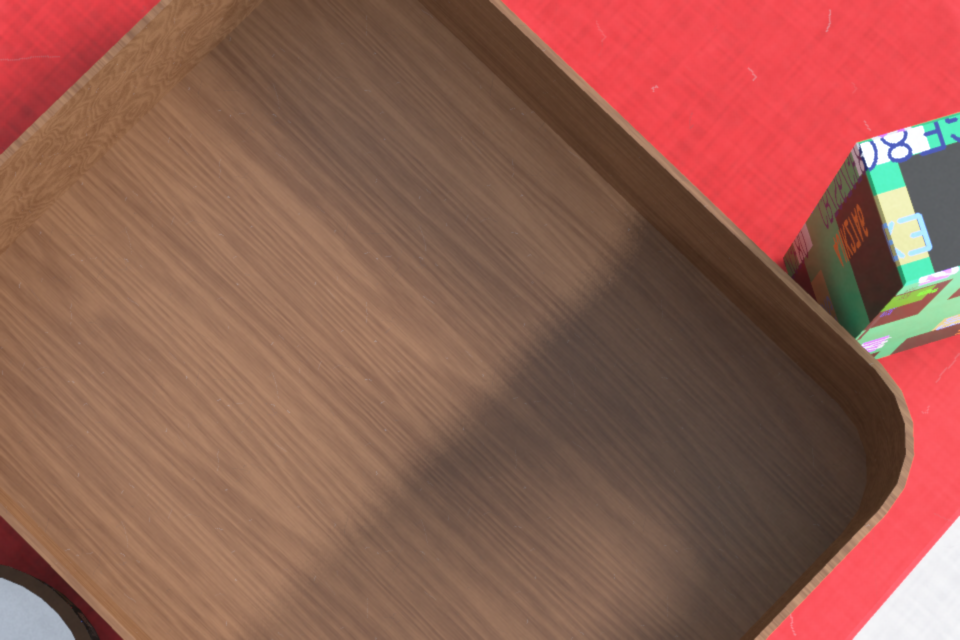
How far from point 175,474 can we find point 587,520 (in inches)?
5.11

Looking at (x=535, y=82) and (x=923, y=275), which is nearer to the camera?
(x=923, y=275)

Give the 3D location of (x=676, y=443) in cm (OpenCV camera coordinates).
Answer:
(6.2, 3.9, 89.6)

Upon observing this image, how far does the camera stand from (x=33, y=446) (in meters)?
0.894

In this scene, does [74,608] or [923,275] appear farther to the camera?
[74,608]

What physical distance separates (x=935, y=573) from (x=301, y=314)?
0.705 metres

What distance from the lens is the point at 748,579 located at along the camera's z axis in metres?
0.889

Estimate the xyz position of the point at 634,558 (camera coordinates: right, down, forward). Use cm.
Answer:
(4.8, 7.5, 89.0)

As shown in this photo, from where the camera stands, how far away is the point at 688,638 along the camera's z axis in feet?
2.907

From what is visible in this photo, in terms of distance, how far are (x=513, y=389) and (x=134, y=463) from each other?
0.398ft

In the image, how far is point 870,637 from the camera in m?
1.518

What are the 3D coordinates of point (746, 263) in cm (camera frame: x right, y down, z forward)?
(7.9, -1.7, 84.4)

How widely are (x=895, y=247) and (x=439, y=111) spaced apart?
8.55 inches

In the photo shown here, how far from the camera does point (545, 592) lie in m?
0.888

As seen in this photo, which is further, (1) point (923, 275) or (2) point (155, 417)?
(2) point (155, 417)

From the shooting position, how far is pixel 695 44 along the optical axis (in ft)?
3.016

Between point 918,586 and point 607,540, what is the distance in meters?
0.665

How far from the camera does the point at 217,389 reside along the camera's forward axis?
0.897 meters

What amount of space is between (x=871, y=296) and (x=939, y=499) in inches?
5.31

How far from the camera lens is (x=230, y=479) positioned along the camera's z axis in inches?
35.14

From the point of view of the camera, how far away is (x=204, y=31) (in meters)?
0.890
